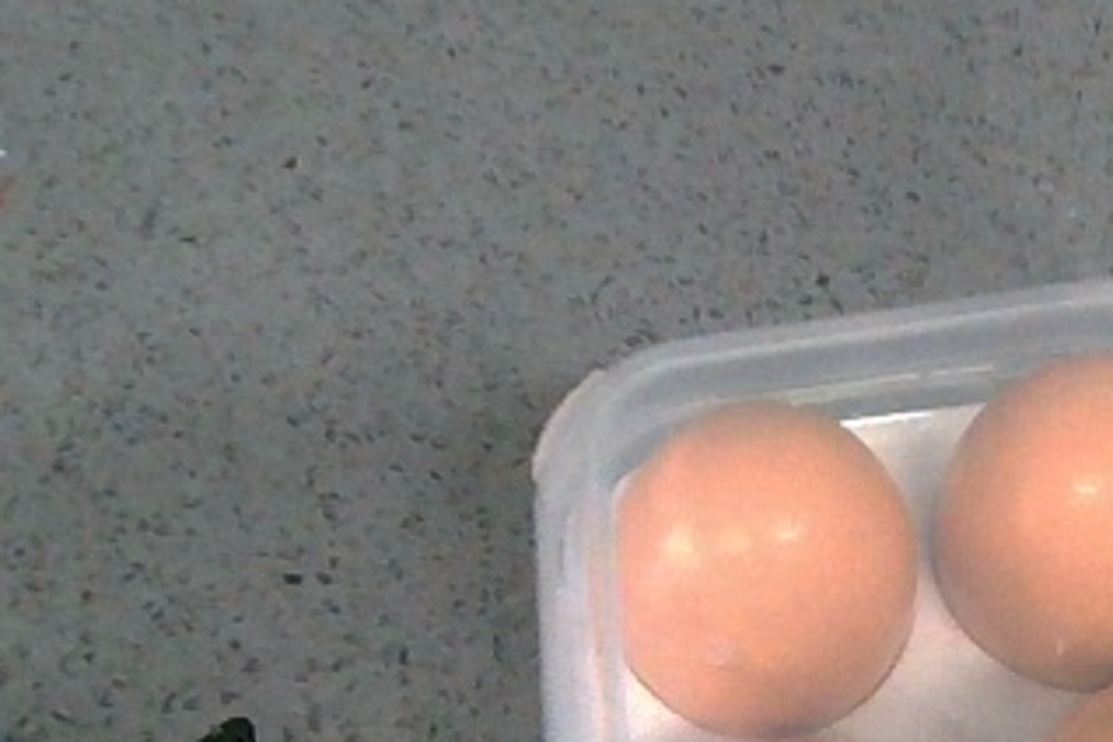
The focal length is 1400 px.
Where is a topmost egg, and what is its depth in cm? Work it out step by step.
Position in the image: (1100, 491)
Edges: (1097, 355), (1097, 684)
Span in the image = 684 - 355 = 329 px
True span ~ 4.1 cm
Depth = focal length * true span / span in the image = 1400 * 4.1 / 329 = 17.4 cm
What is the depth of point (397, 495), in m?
0.243
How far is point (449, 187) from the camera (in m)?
0.279
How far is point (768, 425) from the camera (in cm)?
17.2
